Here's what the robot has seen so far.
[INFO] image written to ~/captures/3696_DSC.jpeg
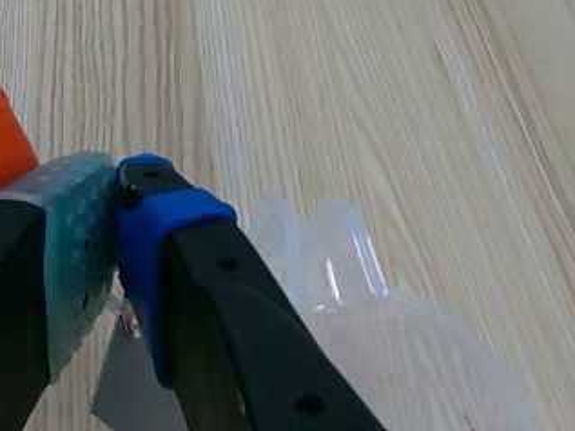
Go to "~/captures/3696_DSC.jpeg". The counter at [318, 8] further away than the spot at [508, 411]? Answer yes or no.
yes

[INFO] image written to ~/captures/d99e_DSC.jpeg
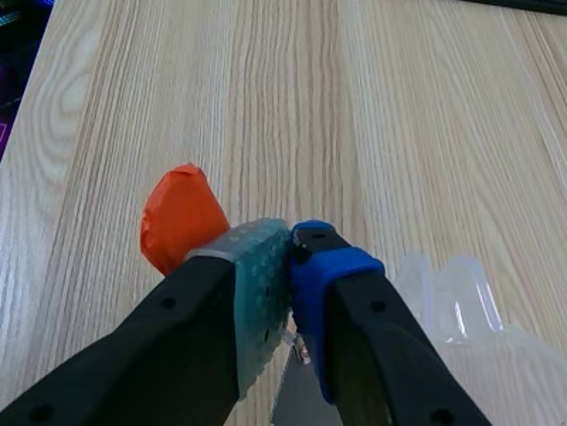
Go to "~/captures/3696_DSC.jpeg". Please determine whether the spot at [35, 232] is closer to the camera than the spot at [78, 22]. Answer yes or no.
yes

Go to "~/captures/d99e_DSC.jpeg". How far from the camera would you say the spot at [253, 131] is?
Around 35.0 centimeters.

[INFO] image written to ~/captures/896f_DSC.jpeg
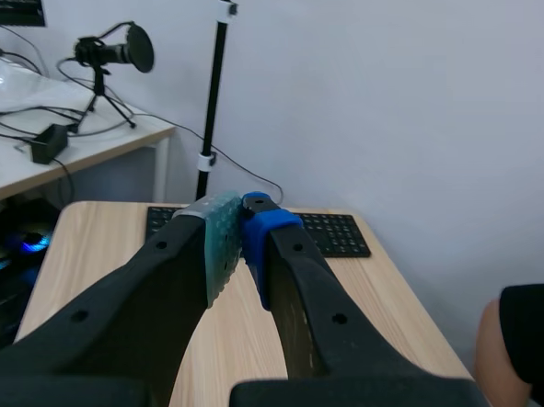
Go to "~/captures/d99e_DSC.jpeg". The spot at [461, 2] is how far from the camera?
Around 46.3 centimeters.

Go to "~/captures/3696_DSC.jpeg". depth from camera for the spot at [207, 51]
About 35.0 centimeters.

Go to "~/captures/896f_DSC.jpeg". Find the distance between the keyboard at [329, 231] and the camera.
70.1 centimeters from the camera.

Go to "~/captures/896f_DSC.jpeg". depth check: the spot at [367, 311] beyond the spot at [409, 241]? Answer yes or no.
no

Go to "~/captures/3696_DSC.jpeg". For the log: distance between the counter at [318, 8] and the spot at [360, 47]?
My estimate is 3.3 centimeters.

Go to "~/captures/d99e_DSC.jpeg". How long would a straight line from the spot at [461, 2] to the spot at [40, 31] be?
Somewhere around 54.5 centimeters.

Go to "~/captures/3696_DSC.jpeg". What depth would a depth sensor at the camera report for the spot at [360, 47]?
Roughly 38.3 centimeters from the viewpoint.

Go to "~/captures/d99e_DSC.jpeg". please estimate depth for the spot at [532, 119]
Looks like 38.3 centimeters.

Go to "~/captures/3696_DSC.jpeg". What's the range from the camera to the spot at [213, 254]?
About 9.3 centimeters.

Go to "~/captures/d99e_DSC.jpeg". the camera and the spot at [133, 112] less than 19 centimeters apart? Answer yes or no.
no

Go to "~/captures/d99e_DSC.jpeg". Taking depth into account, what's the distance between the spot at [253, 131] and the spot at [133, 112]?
~7.2 centimeters

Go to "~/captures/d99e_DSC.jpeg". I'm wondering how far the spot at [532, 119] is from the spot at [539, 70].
Estimated: 6.2 centimeters.

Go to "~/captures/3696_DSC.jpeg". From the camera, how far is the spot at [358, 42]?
Looks like 38.5 centimeters.

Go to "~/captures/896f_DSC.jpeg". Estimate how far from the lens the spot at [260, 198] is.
The depth is 12.1 centimeters.

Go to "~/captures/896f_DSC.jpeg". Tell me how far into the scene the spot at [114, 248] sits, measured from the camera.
The spot at [114, 248] sits about 57.2 centimeters away.

